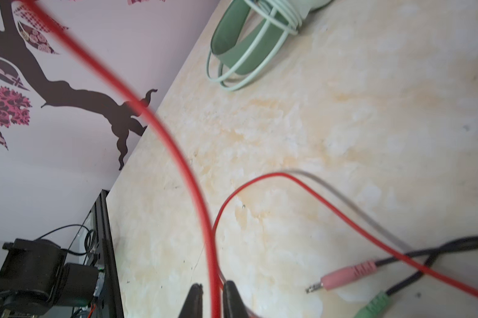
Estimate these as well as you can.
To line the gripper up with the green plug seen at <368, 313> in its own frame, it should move 9.6 cm to the right and 3.9 cm down.
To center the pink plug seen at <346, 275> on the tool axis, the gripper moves 9.2 cm to the right and 3.1 cm down.
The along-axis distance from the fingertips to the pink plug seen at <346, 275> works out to 3.2 cm.
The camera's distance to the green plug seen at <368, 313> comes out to 12.4 cm.
